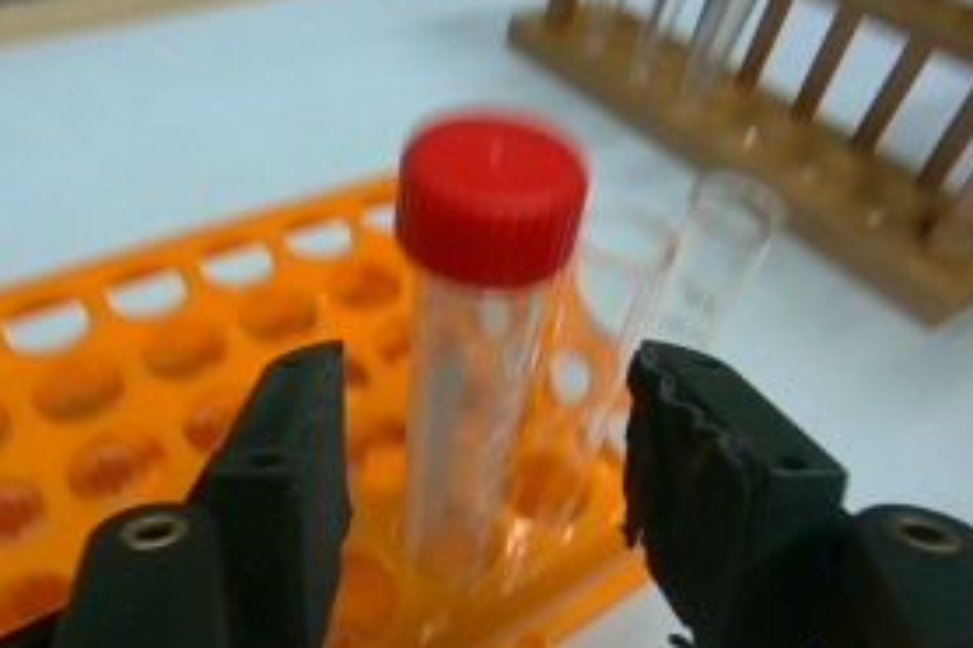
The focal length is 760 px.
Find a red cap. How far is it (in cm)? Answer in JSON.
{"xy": [495, 180], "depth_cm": 7.6}
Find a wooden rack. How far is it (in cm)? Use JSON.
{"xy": [918, 229], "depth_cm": 28.0}
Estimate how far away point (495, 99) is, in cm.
34.7
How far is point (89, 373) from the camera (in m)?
0.158
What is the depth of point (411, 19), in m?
0.397
